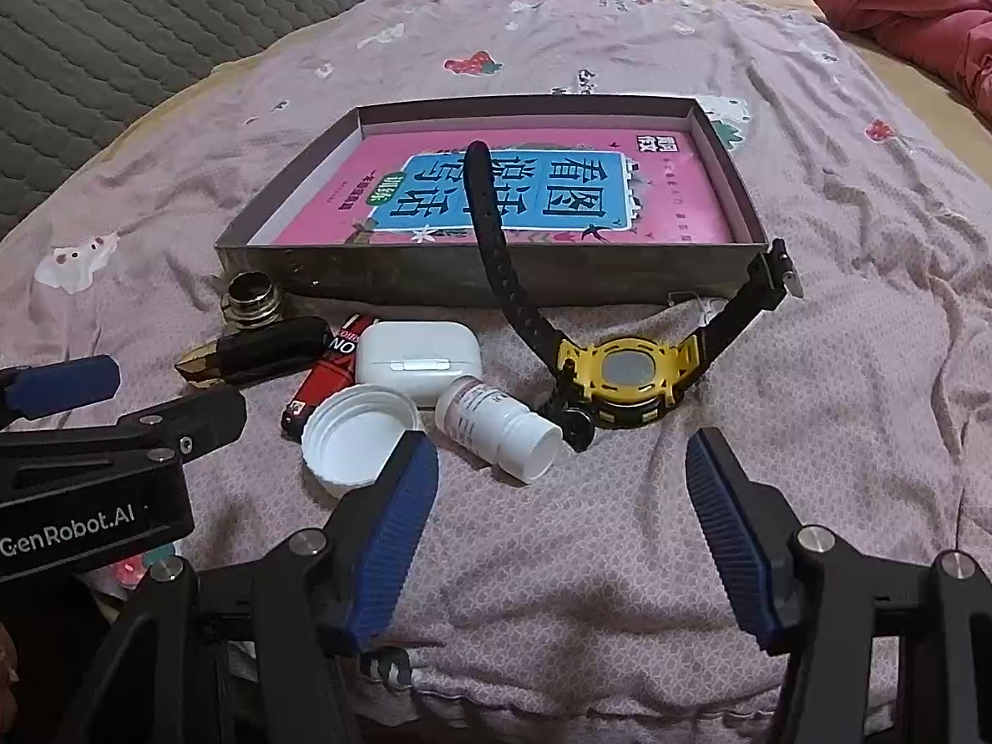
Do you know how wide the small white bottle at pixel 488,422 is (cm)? My estimate is 2.6 centimeters.
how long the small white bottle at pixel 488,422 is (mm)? Somewhere around 51 millimeters.
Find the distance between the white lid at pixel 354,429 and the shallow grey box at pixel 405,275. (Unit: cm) Best guess: 8.4 centimeters.
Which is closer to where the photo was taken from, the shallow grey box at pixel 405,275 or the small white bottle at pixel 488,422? The small white bottle is closest.
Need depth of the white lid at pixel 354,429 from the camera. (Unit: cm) Looks like 20.0 centimeters.
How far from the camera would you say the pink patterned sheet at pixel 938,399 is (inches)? Estimated at 8.2 inches.
